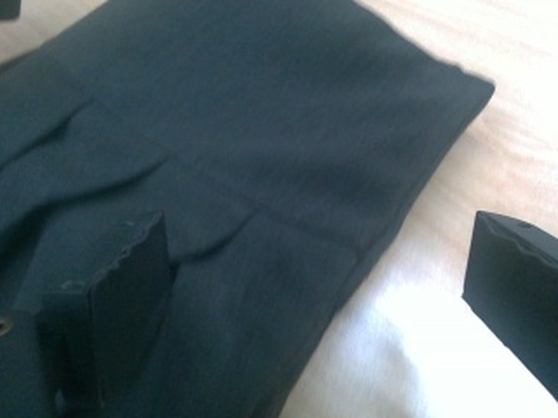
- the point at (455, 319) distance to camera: 5.9 in
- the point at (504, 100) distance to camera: 7.7 in
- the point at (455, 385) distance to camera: 5.4 in
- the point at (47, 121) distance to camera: 8.2 in
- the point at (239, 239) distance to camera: 6.6 in
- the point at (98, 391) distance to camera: 2.5 in
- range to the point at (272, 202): 6.9 in
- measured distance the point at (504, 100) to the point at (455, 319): 4.8 in
